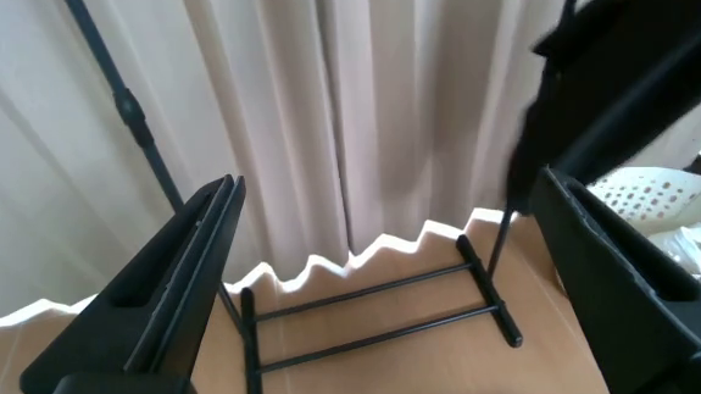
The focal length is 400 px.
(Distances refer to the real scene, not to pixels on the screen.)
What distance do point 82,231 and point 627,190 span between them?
158.5 cm

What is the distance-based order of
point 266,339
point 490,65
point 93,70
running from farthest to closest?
point 266,339 > point 490,65 > point 93,70

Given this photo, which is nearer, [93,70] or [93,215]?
[93,70]

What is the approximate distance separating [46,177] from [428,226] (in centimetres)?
113.8

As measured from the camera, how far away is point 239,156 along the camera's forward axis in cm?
100.6

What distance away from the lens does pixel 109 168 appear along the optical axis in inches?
37.67

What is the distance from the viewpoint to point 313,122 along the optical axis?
972mm

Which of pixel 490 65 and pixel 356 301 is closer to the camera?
pixel 490 65

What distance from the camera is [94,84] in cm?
82.2

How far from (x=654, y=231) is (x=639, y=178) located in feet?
0.604

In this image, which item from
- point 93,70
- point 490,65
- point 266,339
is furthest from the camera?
point 266,339

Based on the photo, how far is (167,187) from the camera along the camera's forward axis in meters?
0.727

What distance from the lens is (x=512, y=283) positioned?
4.224 feet

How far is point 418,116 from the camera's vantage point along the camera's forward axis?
105.6cm

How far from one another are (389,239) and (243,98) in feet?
2.503

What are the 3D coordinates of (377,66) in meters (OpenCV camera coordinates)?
(0.064, -0.312, 0.958)

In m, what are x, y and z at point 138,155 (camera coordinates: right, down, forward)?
(-0.503, -0.099, 0.953)

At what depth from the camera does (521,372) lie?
3.600 feet

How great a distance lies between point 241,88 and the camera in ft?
2.883

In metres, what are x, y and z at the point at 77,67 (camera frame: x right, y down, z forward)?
(-0.536, -0.254, 0.791)

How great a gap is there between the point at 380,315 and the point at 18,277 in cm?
108.6

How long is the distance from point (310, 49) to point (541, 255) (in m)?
1.032
